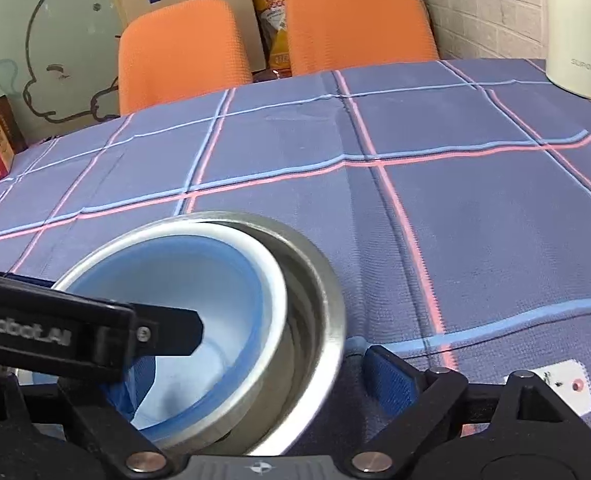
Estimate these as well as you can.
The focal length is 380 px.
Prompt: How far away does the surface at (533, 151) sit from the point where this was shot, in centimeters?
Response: 27.0 centimeters

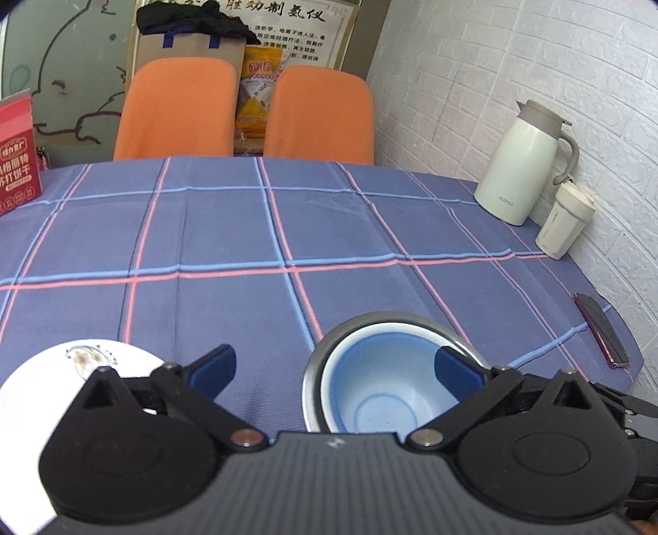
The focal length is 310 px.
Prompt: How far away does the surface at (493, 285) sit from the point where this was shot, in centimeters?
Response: 36.8 centimeters

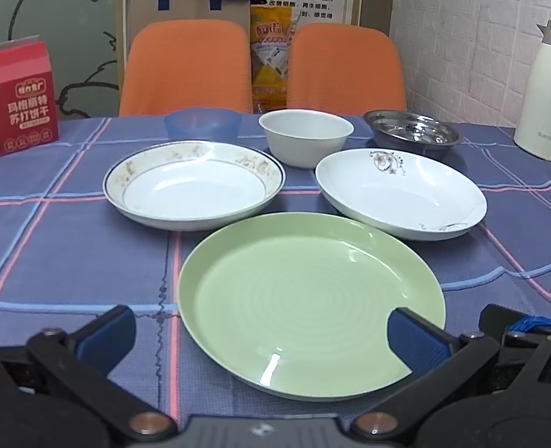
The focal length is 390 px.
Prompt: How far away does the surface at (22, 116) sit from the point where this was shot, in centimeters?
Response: 45.3 centimeters

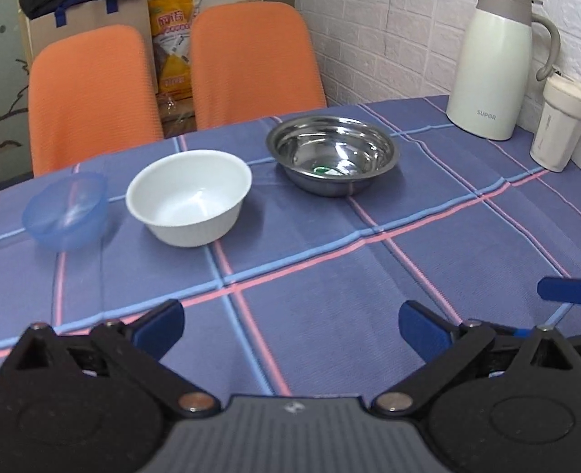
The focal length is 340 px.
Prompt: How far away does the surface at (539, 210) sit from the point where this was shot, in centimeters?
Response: 33.1 centimeters

